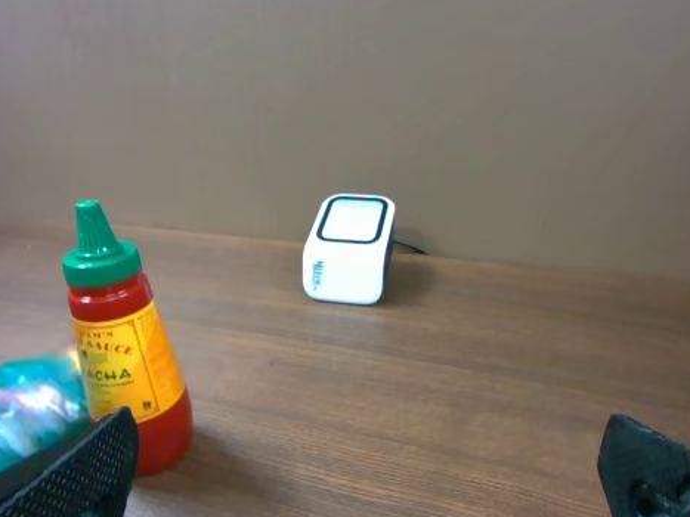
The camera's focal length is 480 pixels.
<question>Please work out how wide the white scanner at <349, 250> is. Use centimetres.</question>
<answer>about 9.2cm</answer>
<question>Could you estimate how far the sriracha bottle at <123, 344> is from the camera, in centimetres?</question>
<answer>about 27.7cm</answer>
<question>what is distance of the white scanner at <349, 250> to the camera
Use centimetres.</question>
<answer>about 51.3cm</answer>
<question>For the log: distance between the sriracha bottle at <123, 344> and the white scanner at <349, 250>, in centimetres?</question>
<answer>about 27.3cm</answer>
